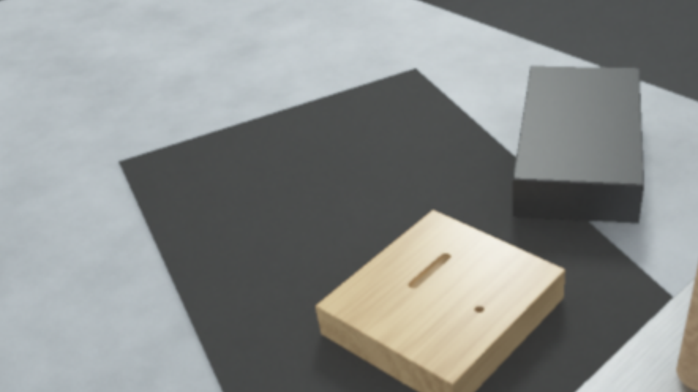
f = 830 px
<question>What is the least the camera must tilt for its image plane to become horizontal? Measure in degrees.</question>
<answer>54 deg</answer>
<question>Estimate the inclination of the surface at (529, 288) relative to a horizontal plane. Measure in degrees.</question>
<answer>1 deg</answer>
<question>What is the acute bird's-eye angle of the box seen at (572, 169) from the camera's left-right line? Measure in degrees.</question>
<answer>76 deg</answer>
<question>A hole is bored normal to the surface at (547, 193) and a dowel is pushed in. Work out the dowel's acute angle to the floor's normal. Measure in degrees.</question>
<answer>90 deg</answer>
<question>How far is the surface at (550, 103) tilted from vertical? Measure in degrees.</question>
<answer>90 deg</answer>
